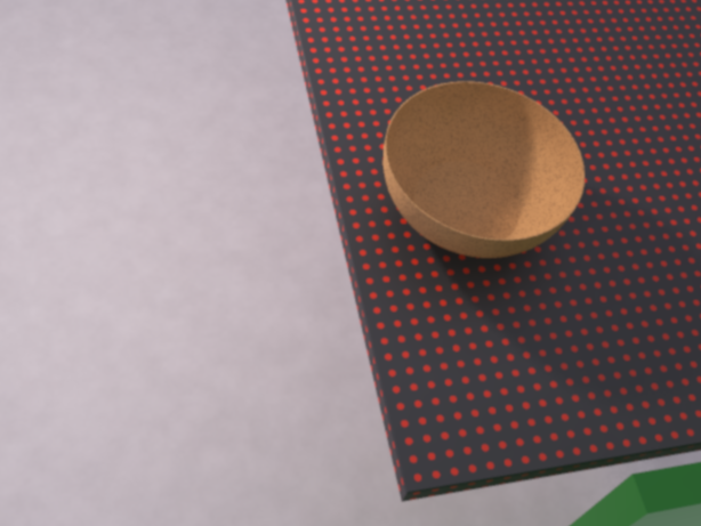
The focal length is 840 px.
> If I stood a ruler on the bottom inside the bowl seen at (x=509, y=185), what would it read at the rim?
3.7 in
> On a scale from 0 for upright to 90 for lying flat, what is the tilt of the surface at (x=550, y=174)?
32°
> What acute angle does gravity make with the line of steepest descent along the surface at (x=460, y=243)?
9°
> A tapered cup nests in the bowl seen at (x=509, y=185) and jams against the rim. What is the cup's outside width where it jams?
9.7 in
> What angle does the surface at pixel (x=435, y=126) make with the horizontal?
56°
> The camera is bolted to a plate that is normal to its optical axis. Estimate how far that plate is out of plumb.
56°
